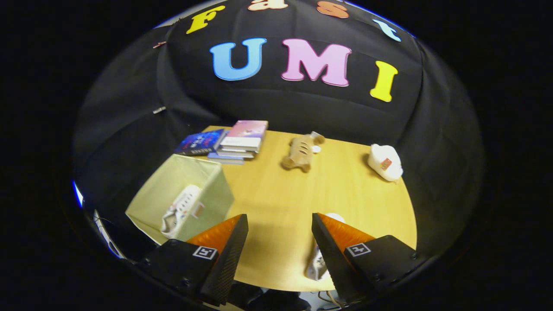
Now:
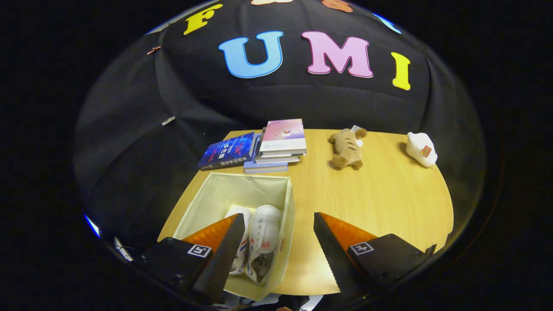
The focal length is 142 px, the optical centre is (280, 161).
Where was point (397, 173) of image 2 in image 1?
[348, 181]
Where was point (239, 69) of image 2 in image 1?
[223, 72]
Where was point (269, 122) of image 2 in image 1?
[239, 121]
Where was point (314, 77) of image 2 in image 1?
[288, 83]
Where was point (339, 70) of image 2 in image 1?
[313, 77]
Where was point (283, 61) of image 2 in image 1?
[261, 67]
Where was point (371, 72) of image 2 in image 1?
[346, 81]
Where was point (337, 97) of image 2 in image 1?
[307, 103]
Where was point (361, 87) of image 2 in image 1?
[334, 96]
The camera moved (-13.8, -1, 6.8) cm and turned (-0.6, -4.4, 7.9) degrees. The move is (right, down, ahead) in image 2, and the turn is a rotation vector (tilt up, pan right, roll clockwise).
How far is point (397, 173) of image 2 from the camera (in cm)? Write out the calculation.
Same point in image 1: (348, 181)
Lens distortion: too large to triangulate
Depth by eye ≈ 39.5 cm
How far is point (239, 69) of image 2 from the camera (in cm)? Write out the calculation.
Same point in image 1: (223, 72)
Lens distortion: too large to triangulate
Depth by eye ≈ 52.6 cm
